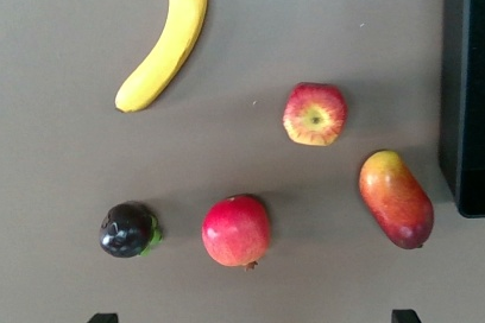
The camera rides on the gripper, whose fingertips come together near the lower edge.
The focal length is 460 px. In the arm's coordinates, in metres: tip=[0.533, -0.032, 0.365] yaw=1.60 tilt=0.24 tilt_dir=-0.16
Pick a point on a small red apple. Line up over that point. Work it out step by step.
Small red apple: at (316, 107)
Spot straight below the gripper: (291, 110)
Error right in the picture ≈ 0.025 m
Error up in the picture ≈ 0.003 m
Picture right, in the arm's axes = (cos(yaw), sin(yaw)) = (cos(1.60), sin(1.60)) = (-0.029, 1.000)
Picture up, in the arm's axes = (-sin(yaw), cos(yaw)) = (-1.000, -0.029)
Move = error right × picture right + error up × picture up = 0.025 × (-0.029, 1.000) + 0.003 × (-1.000, -0.029) = (-0.004, 0.025) m
Target = tip + move = (0.533, -0.032) + (-0.004, 0.025) = (0.529, -0.007) m
Length of the move = √((-0.004)² + 0.025²) = 0.025 m
Lined up before the move (within 0.02 m)? 0.025 ≥ 0.02, so no
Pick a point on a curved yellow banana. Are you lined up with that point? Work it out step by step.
Curved yellow banana: at (150, 77)
Spot straight below the gripper: (291, 110)
Error right in the picture ≈ -0.147 m
Error up in the picture ≈ 0.031 m
Picture right, in the arm's axes = (cos(yaw), sin(yaw)) = (cos(1.60), sin(1.60)) = (-0.029, 1.000)
Picture up, in the arm's axes = (-sin(yaw), cos(yaw)) = (-1.000, -0.029)
Move = error right × picture right + error up × picture up = -0.147 × (-0.029, 1.000) + 0.031 × (-1.000, -0.029) = (-0.027, -0.148) m
Target = tip + move = (0.533, -0.032) + (-0.027, -0.148) = (0.506, -0.180) m
Length of the move = √((-0.027)² + (-0.148)²) = 0.150 m
Lined up (within 0.02 m)? 0.150 ≥ 0.02, so no
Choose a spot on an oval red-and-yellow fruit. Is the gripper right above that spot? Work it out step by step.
Oval red-and-yellow fruit: at (394, 195)
Spot straight below the gripper: (291, 110)
Error right in the picture ≈ 0.109 m
Error up in the picture ≈ -0.097 m
Picture right, in the arm's axes = (cos(yaw), sin(yaw)) = (cos(1.60), sin(1.60)) = (-0.029, 1.000)
Picture up, in the arm's axes = (-sin(yaw), cos(yaw)) = (-1.000, -0.029)
Move = error right × picture right + error up × picture up = 0.109 × (-0.029, 1.000) + (-0.097) × (-1.000, -0.029) = (0.094, 0.112) m
Target = tip + move = (0.533, -0.032) + (0.094, 0.112) = (0.627, 0.080) m
Length of the move = √(0.094² + 0.112²) = 0.146 m
Lined up (within 0.02 m)? 0.146 ≥ 0.02, so no
